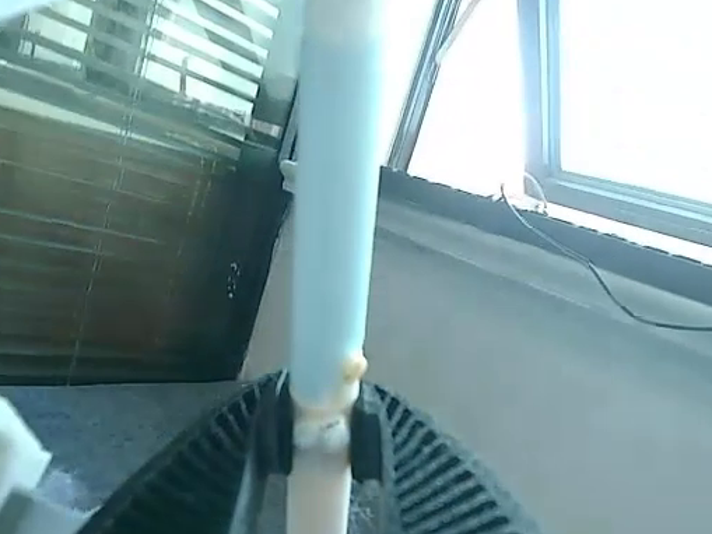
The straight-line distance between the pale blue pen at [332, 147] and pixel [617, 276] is 36 centimeters.
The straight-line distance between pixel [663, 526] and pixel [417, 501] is 38 centimeters.
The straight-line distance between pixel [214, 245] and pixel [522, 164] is 54 centimeters.
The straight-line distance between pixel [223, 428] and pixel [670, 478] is 38 centimeters.
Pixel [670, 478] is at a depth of 40 centimeters.
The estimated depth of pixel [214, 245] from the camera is 70 centimeters.
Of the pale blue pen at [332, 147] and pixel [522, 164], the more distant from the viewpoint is pixel [522, 164].
